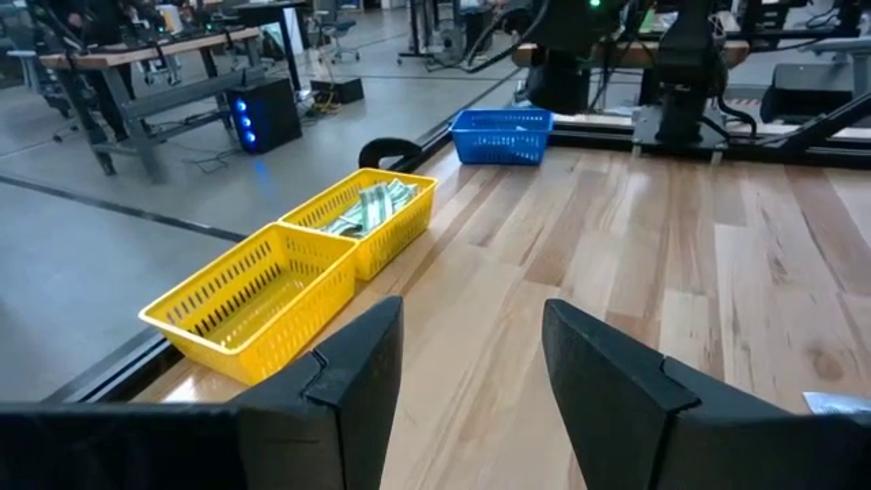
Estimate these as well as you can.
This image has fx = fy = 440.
Prompt: Which one is closer to the lens, the blue bin at pixel (500, 136) or the yellow bin at pixel (240, 317), in this image?
Response: yellow bin

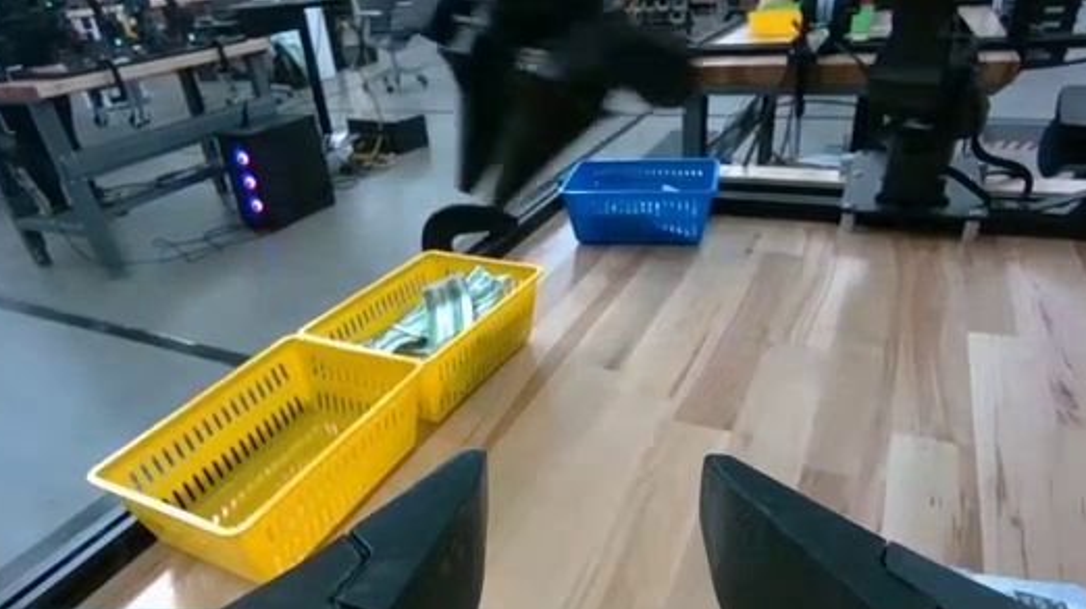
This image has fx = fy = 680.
Prompt: Which one is closer to the lens, the yellow bin at pixel (252, 472) or the blue bin at pixel (635, 198), in this image?
Response: yellow bin

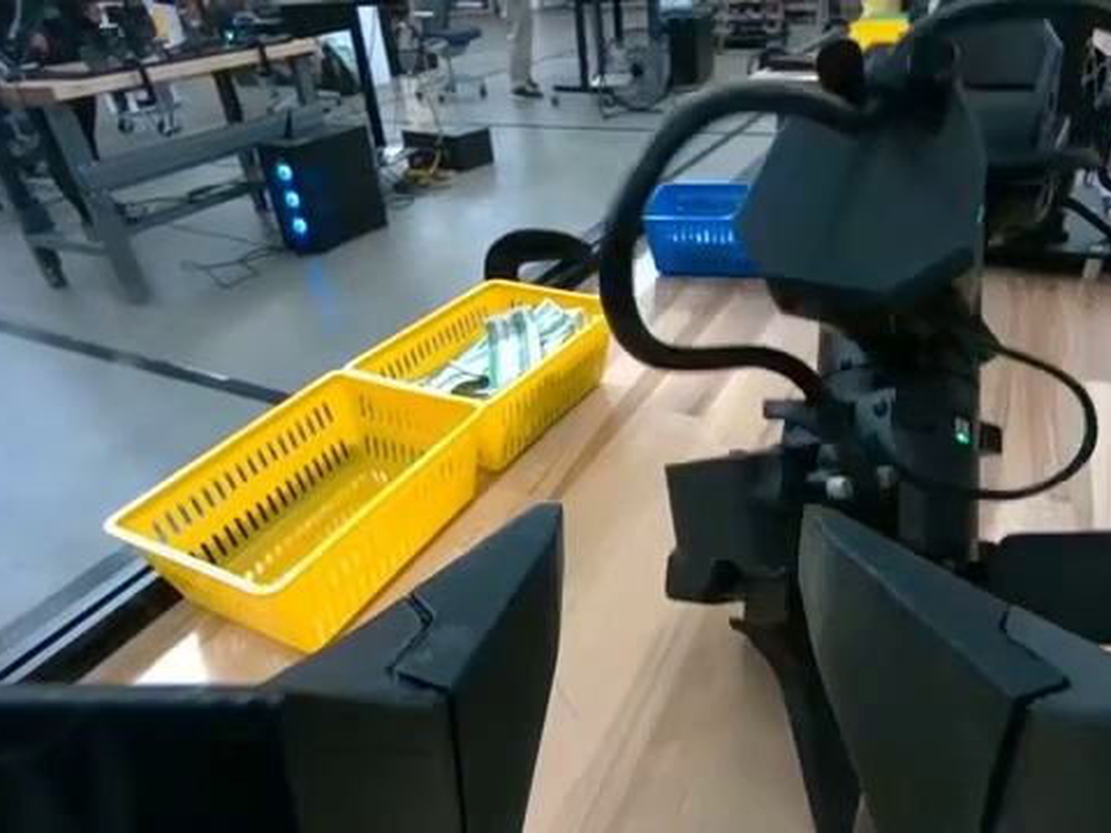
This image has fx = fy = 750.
Prompt: Which one is closer to the lens, the blue bin at pixel (707, 253) or the yellow bin at pixel (281, 531), in this image?
Response: yellow bin

